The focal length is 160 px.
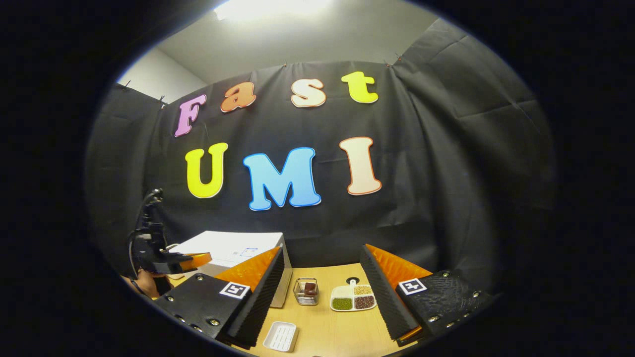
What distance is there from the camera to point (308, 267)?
0.67m

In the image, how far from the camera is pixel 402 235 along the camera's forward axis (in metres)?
0.68

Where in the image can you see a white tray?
[281,336]

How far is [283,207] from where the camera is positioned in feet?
2.36

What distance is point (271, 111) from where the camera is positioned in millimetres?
726

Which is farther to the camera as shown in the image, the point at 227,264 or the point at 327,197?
the point at 327,197

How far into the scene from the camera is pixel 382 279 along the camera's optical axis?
0.08m

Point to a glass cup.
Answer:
[306, 291]

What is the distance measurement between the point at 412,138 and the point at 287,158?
0.64m

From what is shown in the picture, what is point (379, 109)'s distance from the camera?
2.420 feet

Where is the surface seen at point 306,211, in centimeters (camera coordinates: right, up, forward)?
(-5.5, -15.6, 72.3)

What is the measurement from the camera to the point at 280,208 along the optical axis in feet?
2.36

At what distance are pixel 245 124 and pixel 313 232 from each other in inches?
27.85

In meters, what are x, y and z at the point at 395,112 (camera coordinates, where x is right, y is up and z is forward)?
(0.419, 0.432, 0.720)

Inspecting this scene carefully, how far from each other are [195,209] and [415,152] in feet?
4.03

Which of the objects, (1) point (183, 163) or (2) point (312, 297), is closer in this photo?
(2) point (312, 297)

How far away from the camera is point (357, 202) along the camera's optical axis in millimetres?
729

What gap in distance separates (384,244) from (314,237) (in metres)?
0.36

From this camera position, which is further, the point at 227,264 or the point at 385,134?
the point at 385,134
